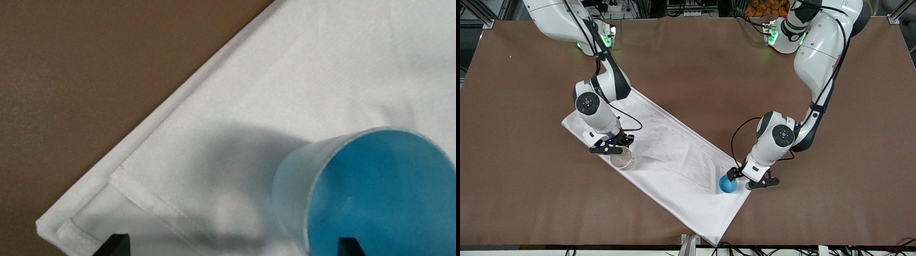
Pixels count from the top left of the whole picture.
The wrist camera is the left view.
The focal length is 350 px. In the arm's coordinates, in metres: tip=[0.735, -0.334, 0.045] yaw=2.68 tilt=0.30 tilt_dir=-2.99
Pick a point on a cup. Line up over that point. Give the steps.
Cup: pixel (391, 207)
Where the gripper would land: (223, 236)
Gap right in the picture ≈ 0.085 m
Gap up in the picture ≈ 0.015 m
Picture right, in the arm's axes = (cos(yaw), sin(yaw)) = (cos(2.68), sin(2.68)) = (-0.895, 0.445)
Picture up, in the arm's axes = (-sin(yaw), cos(yaw)) = (-0.445, -0.895)
Move = gap right × picture right + gap up × picture up = 0.085 × (-0.895, 0.445) + 0.015 × (-0.445, -0.895) = (-0.083, 0.024) m
Goal = tip + move = (0.735, -0.334) + (-0.083, 0.024) = (0.652, -0.310) m
Length of the move = √((-0.083)² + 0.024²) = 0.086 m
Lined up to begin with (within 0.02 m)? 0.086 ≥ 0.02, so no
